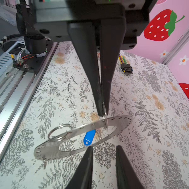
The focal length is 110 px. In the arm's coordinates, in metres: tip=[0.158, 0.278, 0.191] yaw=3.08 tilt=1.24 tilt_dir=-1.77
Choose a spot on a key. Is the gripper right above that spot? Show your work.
Key: at (89, 137)
Going straight down, the gripper lands at: (71, 177)
Offset right in the picture ≈ 0.029 m
Offset up in the picture ≈ 0.080 m
Picture right, in the arm's axes = (cos(yaw), sin(yaw)) = (cos(3.08), sin(3.08)) = (-0.998, 0.062)
Picture up, in the arm's axes = (-sin(yaw), cos(yaw)) = (-0.062, -0.998)
Move = offset right * picture right + offset up * picture up = 0.029 * (-0.998, 0.062) + 0.080 * (-0.062, -0.998) = (-0.034, -0.078) m
Target = tip + move = (0.158, 0.278) + (-0.034, -0.078) = (0.124, 0.200) m
Length of the move = sqrt((-0.034)^2 + (-0.078)^2) = 0.085 m
Lined up (within 0.02 m)? 0.085 >= 0.02, so no
